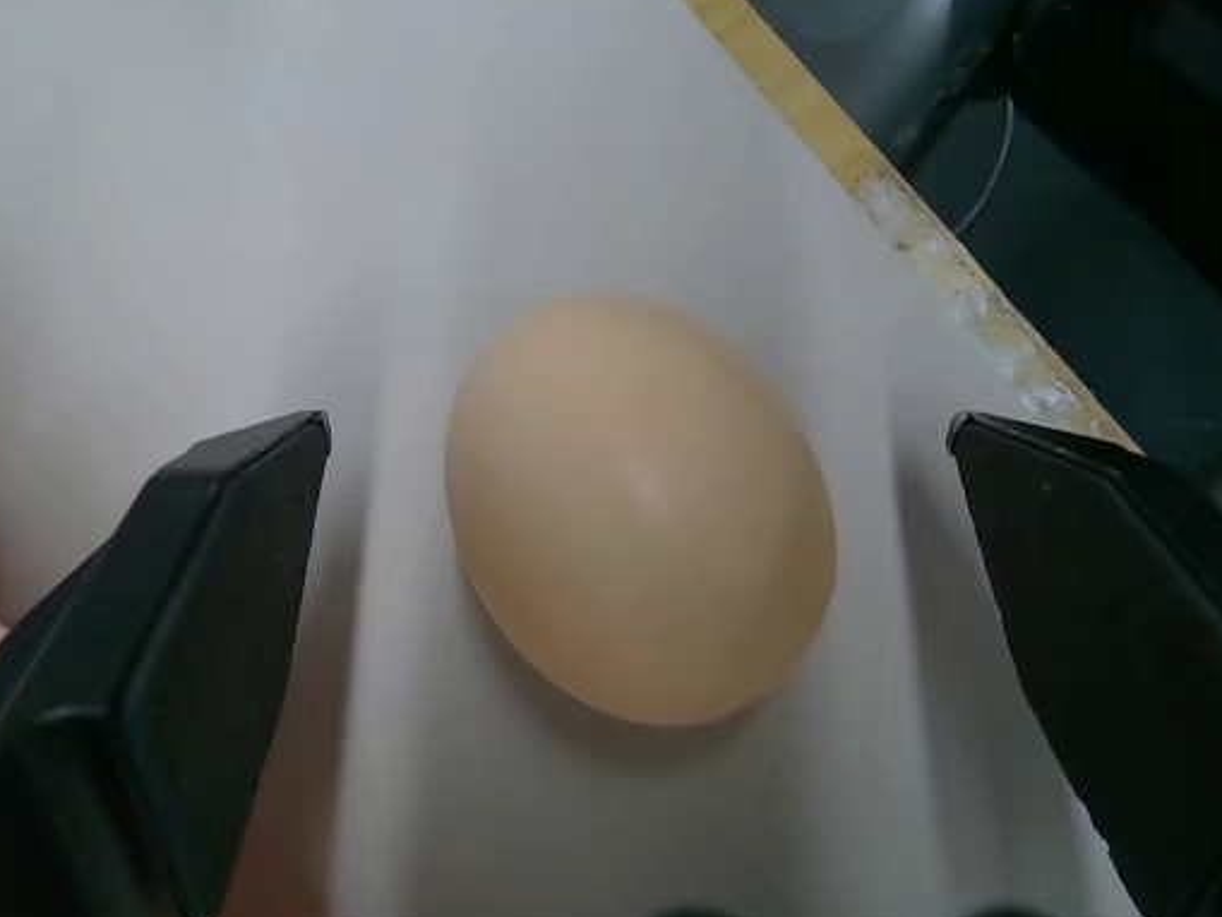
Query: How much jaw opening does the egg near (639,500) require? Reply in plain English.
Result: Around 3.6cm, I'd say.
